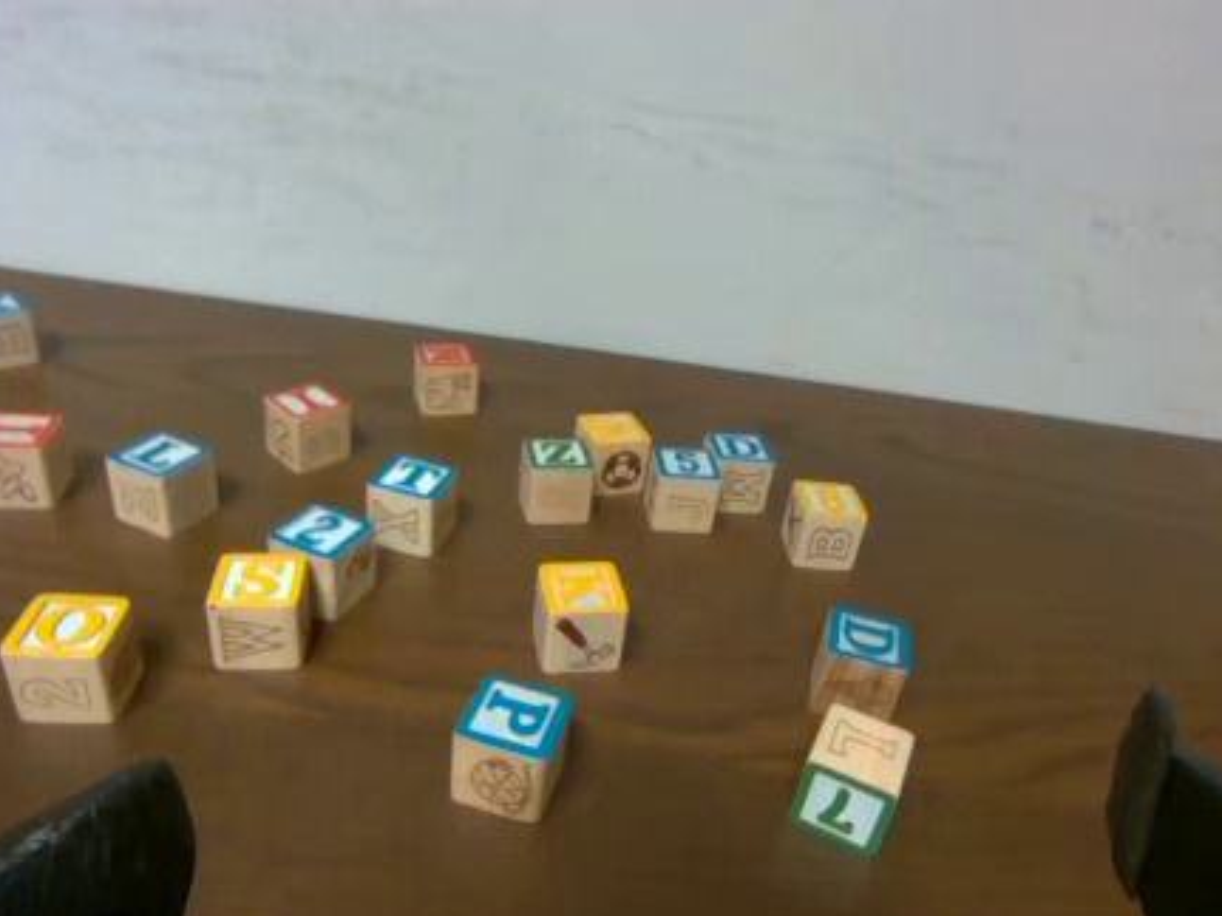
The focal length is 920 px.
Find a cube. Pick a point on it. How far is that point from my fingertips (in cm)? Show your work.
Where the fingertips would meet: at (644, 845), depth ≈ 9.5 cm
Cube: at (514, 724), depth ≈ 28.2 cm
Ahead = object depth - fingertip depth = 28.2 - 9.5 = 18.7 cm
Right of the fingertips ≈ -4.0 cm
Down from the fingertips ≈ 3.2 cm
Straight-line distance = √(ahead² + right² + down²) = √(18.7² + (-4.0)² + 3.2²) = 19.4 cm
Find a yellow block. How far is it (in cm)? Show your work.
Location: (262, 579)
Edges: (214, 579), (304, 579)
Size in pixels = 304 - 214 = 90 px
Real size ≈ 3.1 cm
Depth = focal length × real size / size in pixels = 920 × 3.1 / 90 = 31.7 cm
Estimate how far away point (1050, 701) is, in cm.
37.8
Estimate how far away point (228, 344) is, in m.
0.54
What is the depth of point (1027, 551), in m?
0.48
